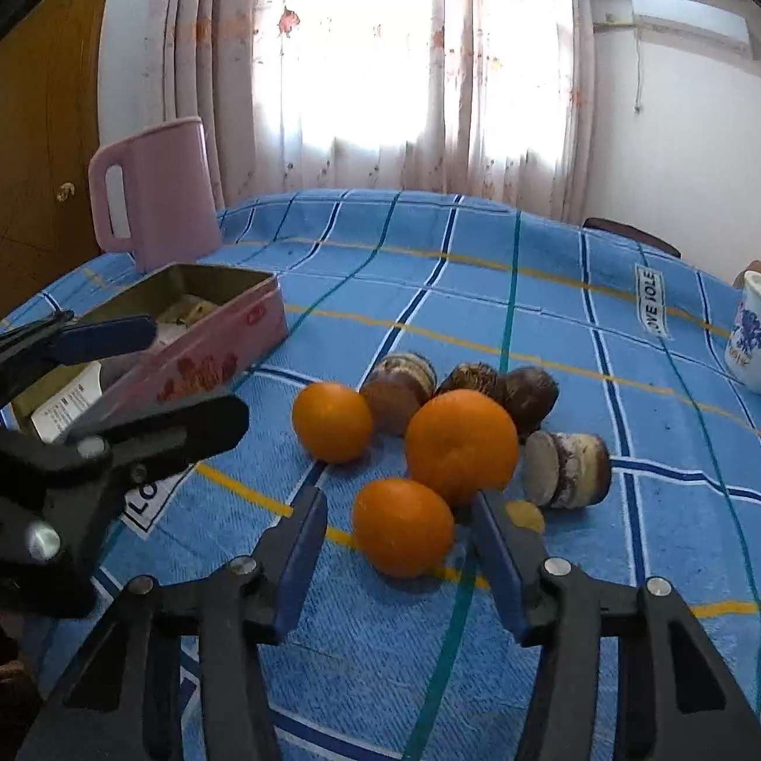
Q: Please work out how wide the smallest orange is. A rough figure will do.
A: 0.04 metres.
Q: What distance is the smallest orange from the camera at?
A. 0.27 metres B. 0.15 metres
A: B. 0.15 metres
Q: camera to the pink jug distance pls
A. 0.03 metres B. 0.34 metres C. 0.07 metres D. 0.15 metres
A: B. 0.34 metres
